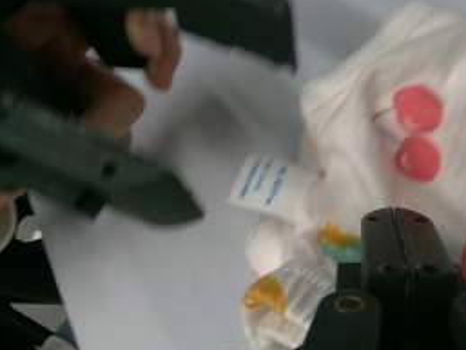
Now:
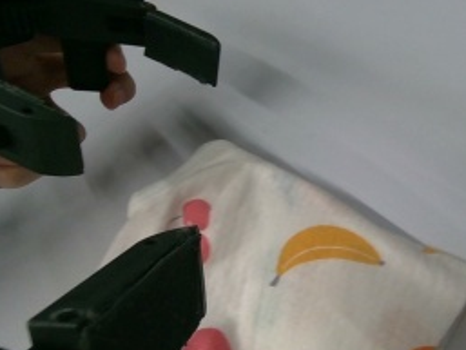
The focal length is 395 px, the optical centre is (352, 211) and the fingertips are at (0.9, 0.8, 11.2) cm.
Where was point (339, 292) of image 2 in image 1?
out of view
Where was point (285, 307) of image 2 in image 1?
out of view
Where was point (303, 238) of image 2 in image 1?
out of view
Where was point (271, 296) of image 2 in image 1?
out of view
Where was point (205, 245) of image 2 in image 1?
[433, 155]
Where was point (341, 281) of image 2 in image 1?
out of view
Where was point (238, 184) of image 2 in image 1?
out of view
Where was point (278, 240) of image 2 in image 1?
out of view
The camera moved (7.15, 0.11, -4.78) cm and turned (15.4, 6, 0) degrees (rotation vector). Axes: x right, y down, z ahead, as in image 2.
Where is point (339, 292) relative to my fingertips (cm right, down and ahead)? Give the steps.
In image 1: out of view, so can't triangulate
Depth by eye ~ 14.0 cm
Right of the camera = (x - centre x) * depth / focal length = (339 - 352) * 14.0 / 395 = -0.5 cm
Down from the camera = (y - centre y) * depth / focal length = (292 - 211) * 14.0 / 395 = 2.9 cm
Offset = (right, down, depth) - fingertips = (-0.5, 2.9, 14.0) - (0.9, 0.8, 11.2) = (-1.4, 2.1, 2.8) cm
Between the fingers? no
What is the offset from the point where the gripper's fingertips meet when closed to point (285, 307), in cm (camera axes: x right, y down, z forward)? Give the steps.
In image 1: out of view, so can't triangulate
Depth by eye ~ 14.9 cm
Right of the camera = (x - centre x) * depth / focal length = (285 - 352) * 14.9 / 395 = -2.5 cm
Down from the camera = (y - centre y) * depth / focal length = (307 - 211) * 14.9 / 395 = 3.6 cm
Offset = (right, down, depth) - fingertips = (-2.5, 3.6, 14.9) - (0.9, 0.8, 11.2) = (-3.4, 2.8, 3.7) cm
Between the fingers? no
